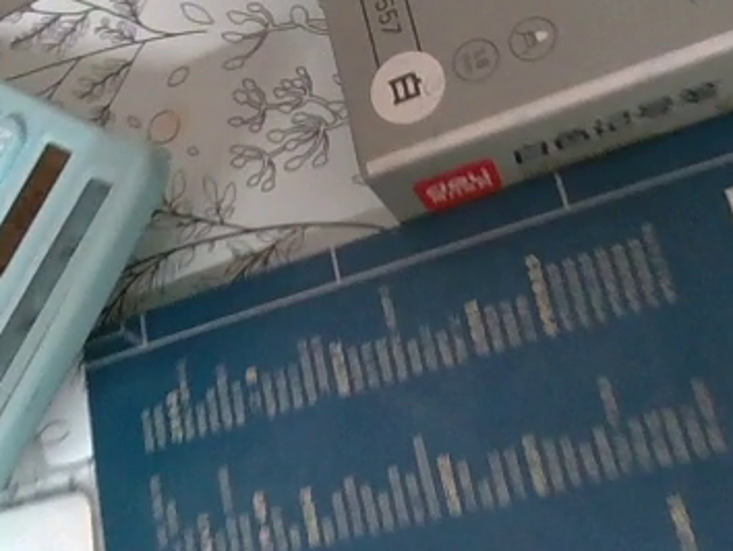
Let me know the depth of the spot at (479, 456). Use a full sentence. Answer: The spot at (479, 456) has a depth from the camera of 15.5 cm.
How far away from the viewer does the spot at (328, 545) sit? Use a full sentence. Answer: The distance from the camera to the spot at (328, 545) is 15.9 cm.
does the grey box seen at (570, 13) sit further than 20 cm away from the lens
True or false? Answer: False
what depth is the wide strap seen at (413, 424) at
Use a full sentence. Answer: I'd need a view that shows the wide strap, and this one doesn't.
